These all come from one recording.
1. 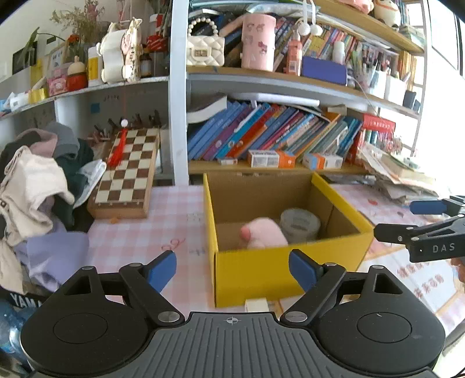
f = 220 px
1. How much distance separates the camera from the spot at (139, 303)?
2.6 inches
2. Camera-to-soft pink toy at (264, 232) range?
13.1 inches
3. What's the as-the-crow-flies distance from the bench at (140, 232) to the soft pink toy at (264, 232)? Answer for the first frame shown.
10.2 inches
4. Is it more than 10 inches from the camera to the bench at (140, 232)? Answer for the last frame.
Yes
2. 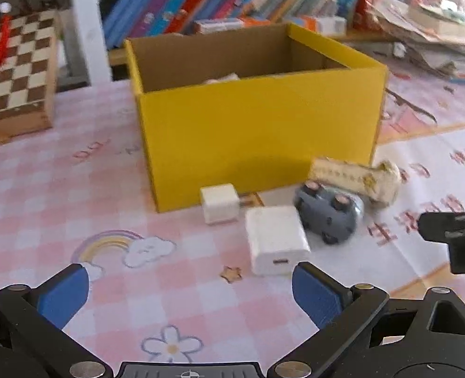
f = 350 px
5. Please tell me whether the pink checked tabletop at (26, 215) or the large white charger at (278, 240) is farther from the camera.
The pink checked tabletop
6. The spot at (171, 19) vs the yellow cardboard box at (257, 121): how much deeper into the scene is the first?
14.1 inches
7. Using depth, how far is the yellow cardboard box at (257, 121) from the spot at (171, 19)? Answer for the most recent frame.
19.0 inches
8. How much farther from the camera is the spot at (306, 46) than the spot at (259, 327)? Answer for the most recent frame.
8.1 inches
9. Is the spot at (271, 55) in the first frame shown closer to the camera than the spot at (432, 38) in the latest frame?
Yes
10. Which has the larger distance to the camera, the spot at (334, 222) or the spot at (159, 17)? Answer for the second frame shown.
The spot at (159, 17)
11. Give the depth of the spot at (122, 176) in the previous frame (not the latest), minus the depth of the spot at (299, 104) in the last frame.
6.8 inches
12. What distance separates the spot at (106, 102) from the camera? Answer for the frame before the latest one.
27.3 inches
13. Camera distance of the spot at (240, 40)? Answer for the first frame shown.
19.5 inches
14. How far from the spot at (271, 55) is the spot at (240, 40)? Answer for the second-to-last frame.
4.6 inches
